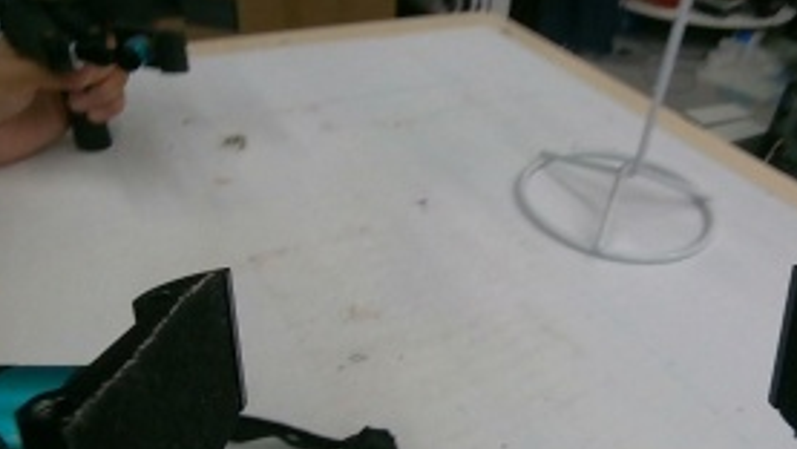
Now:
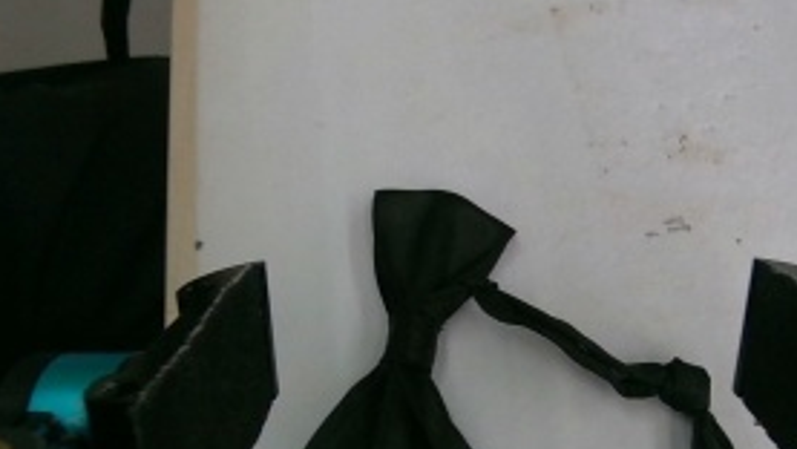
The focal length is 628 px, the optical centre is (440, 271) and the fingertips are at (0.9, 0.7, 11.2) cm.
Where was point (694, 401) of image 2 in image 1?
out of view
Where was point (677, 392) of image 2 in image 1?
[368, 448]
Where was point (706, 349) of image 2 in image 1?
[392, 423]
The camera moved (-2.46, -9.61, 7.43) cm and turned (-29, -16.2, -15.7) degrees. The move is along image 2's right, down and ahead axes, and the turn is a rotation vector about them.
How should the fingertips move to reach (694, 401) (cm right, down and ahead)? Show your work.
Same point in image 1: out of view, so can't triangulate
Depth by eye ~ 18.4 cm
Right of the camera = (x - centre x) * depth / focal length = (694 - 440) * 18.4 / 628 = 7.4 cm
Down from the camera = (y - centre y) * depth / focal length = (401 - 271) * 18.4 / 628 = 3.8 cm
Offset = (right, down, depth) - fingertips = (7.4, 3.8, 18.4) - (0.9, 0.7, 11.2) = (6.5, 3.1, 7.2) cm
Would closing now pinch that exact spot? no
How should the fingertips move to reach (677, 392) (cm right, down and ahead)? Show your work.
Same point in image 1: (368, 448)
Lens distortion: small
Corrected for the turn = (368, 448) rotated by (29, 16.2, 15.7) degrees = (548, 124)
Shift in y = 124 - 392 = -268 px
Pixels from centre = 124 - 271 = -147 px
Depth = (focal length * move down - pixels from centre * move ahead) / shift = (628 * (-9.61) - (-147) * 7.43) / (-268) = (-6035.08 - (-1092.21)) / (-268) = -4942.87 / (-268) = 18.4 cm
Right of the camera = (x - centre x) * depth / focal length = (677 - 440) * 18.4 / 628 = 6.9 cm
Down from the camera = (y - centre y) * depth / focal length = (392 - 271) * 18.4 / 628 = 3.5 cm
Offset = (right, down, depth) - fingertips = (6.9, 3.5, 18.4) - (0.9, 0.7, 11.2) = (6.0, 2.8, 7.2) cm
Would closing now pinch that exact spot? no
